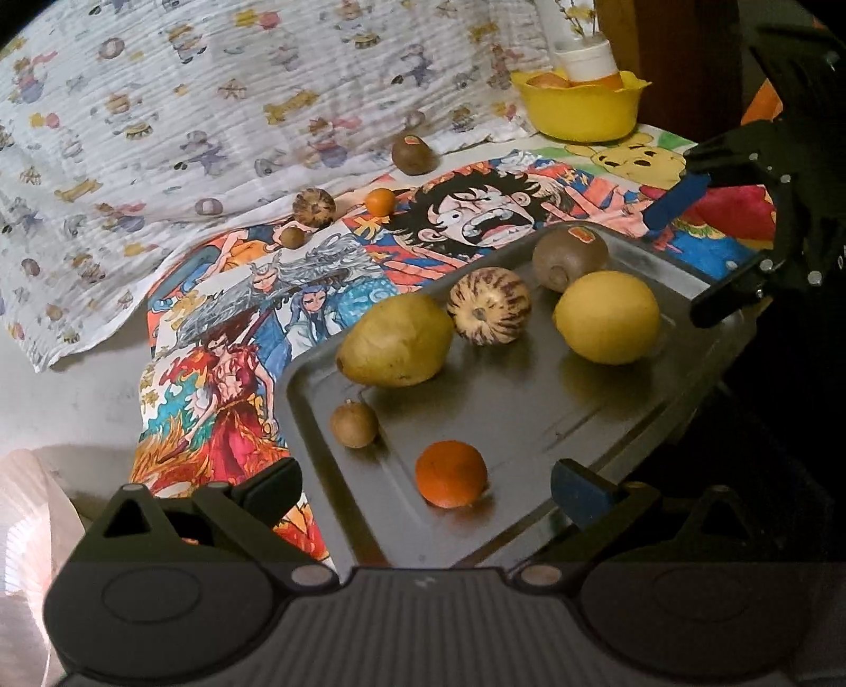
[request] Could you tell me the width of the striped melon-like fruit at (489, 306)?
[reply] 0.052 m
[request] Distance of the tray from the lens?
[reply] 0.221 m
[request] Estimate depth: the striped melon-like fruit at (489, 306).
[reply] 0.227 m
[request] distance camera the yellow basket
[reply] 0.416 m
